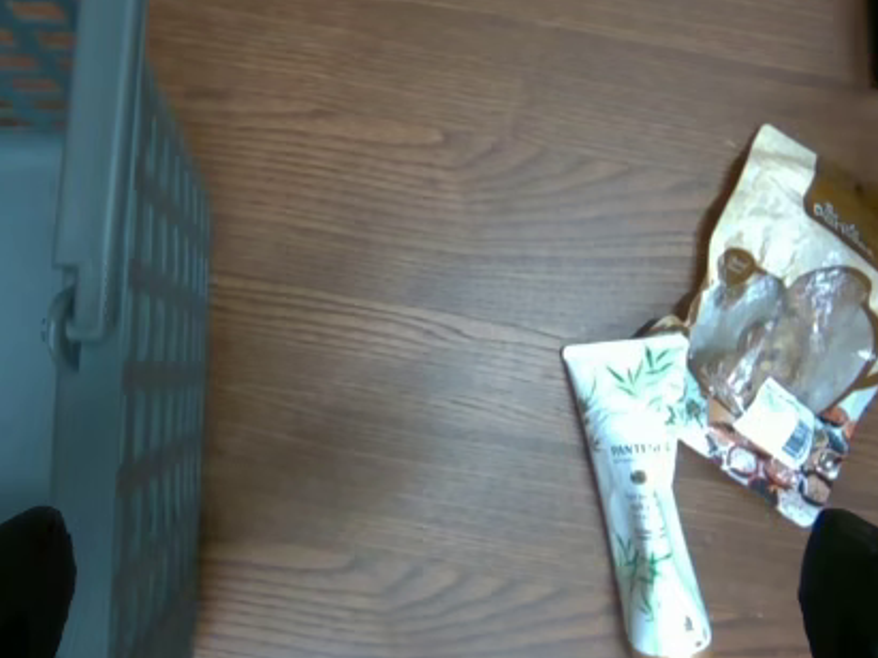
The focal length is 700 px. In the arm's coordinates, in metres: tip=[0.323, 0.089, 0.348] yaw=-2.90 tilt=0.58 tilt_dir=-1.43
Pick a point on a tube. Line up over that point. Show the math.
Tube: at (639, 398)
Spot straight below the gripper: (383, 422)
Offset right in the picture ~ 0.158 m
Offset up in the picture ~ 0.018 m
Picture right, in the arm's axes = (cos(yaw), sin(yaw)) = (cos(-2.90), sin(-2.90)) = (-0.971, -0.239)
Picture up, in the arm's axes = (-sin(yaw), cos(yaw)) = (0.239, -0.971)
Move = offset right * picture right + offset up * picture up = 0.158 * (-0.971, -0.239) + 0.018 * (0.239, -0.971) = (-0.149, -0.055) m
Goal = tip + move = (0.323, 0.089) + (-0.149, -0.055) = (0.174, 0.034) m
Length of the move = sqrt((-0.149)**2 + (-0.055)**2) = 0.159 m
Already lined up (within 0.02 m)? 0.159 >= 0.02, so no
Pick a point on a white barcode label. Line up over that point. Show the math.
White barcode label: at (776, 421)
Spot straight below the gripper: (383, 422)
Offset right in the picture ~ 0.246 m
Offset up in the picture ~ 0.003 m
Picture right, in the arm's axes = (cos(yaw), sin(yaw)) = (cos(-2.90), sin(-2.90)) = (-0.971, -0.239)
Picture up, in the arm's axes = (-sin(yaw), cos(yaw)) = (0.239, -0.971)
Move = offset right * picture right + offset up * picture up = 0.246 * (-0.971, -0.239) + 0.003 * (0.239, -0.971) = (-0.238, -0.062) m
Goal = tip + move = (0.323, 0.089) + (-0.238, -0.062) = (0.085, 0.027) m
Length of the move = sqrt((-0.238)**2 + (-0.062)**2) = 0.246 m
Already lined up (within 0.02 m)? 0.246 >= 0.02, so no
